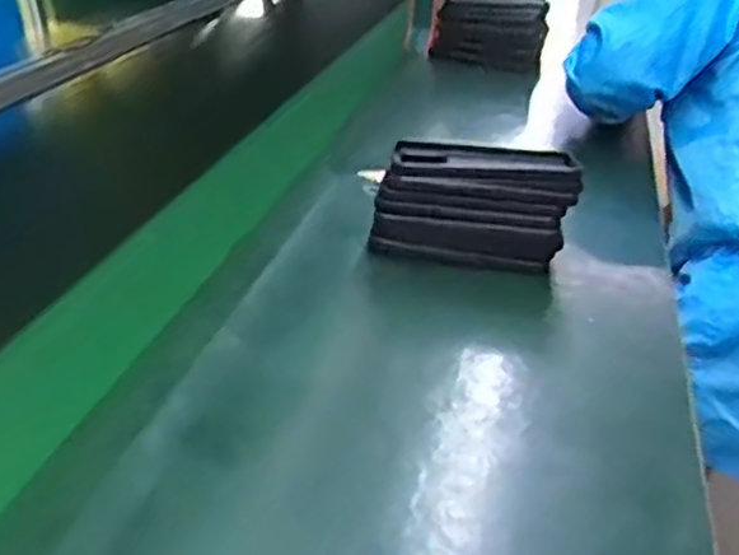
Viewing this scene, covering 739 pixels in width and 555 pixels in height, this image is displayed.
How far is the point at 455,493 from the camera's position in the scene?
0.52 m

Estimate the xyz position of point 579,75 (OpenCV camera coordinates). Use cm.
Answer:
(26.9, -25.9, 111.3)

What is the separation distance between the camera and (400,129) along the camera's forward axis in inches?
62.75

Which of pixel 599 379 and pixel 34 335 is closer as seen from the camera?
pixel 599 379

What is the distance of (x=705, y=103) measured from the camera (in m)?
1.14

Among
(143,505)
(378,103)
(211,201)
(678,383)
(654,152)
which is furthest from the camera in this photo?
(378,103)

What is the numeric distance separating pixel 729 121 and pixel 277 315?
28.81 inches

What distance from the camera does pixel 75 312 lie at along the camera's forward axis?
2.482 ft

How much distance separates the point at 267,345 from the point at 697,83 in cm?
72.3

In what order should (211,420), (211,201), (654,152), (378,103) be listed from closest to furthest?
(211,420), (211,201), (654,152), (378,103)

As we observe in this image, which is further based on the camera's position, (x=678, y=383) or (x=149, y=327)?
(x=149, y=327)

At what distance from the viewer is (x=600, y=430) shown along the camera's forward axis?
58.2cm

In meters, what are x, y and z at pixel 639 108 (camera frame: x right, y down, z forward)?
(0.356, -0.223, 1.144)

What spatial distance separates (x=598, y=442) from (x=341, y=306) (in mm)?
282

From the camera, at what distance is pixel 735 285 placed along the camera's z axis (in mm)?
1040

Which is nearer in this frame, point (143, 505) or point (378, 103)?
point (143, 505)

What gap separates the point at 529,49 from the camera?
4.461 ft

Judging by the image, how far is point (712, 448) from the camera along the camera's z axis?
104.8cm

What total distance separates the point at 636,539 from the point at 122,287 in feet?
1.53

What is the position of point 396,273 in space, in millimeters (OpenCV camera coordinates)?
(25, -4, 799)

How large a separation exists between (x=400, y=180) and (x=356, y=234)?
0.09m

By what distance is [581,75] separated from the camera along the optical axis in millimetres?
1107
